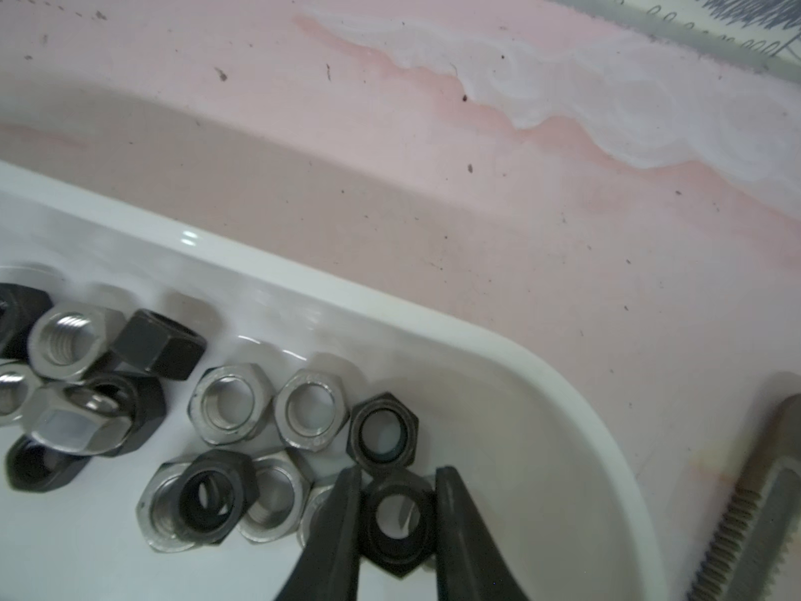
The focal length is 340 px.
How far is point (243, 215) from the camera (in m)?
0.140
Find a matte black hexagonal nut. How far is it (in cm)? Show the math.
Location: (374, 462)
Edges: (349, 429), (417, 439)
Size in the image = √((417 − 349)² + (439 − 429)²) = 69 px
Physical size ≈ 2.3 cm
Distance from the camera = focal length × physical size / size in the image = 340 × 2.3 / 69 = 11.3 cm
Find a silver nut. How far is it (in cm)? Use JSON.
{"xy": [221, 430], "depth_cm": 11.5}
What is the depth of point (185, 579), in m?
0.110
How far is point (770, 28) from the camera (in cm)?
20.6
